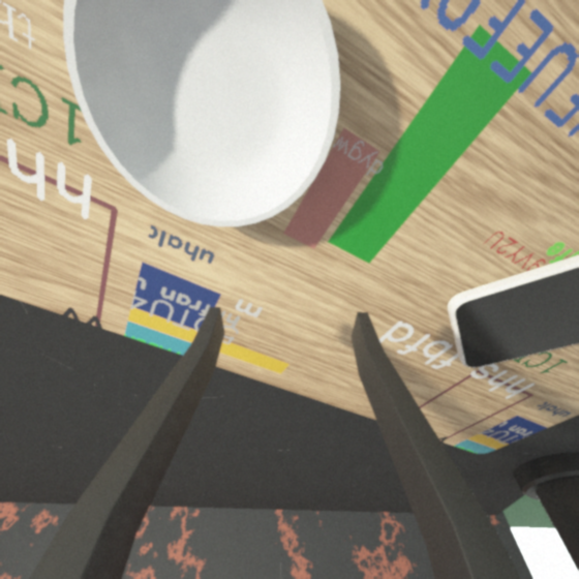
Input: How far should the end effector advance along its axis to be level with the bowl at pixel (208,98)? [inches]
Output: roughly 1.8 in
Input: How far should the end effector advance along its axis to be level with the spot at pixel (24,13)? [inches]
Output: roughly 2.1 in
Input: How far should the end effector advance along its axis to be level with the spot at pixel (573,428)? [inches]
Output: roughly 1.7 in
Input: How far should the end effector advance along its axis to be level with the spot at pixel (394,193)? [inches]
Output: roughly 1.9 in
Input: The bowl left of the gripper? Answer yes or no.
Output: yes
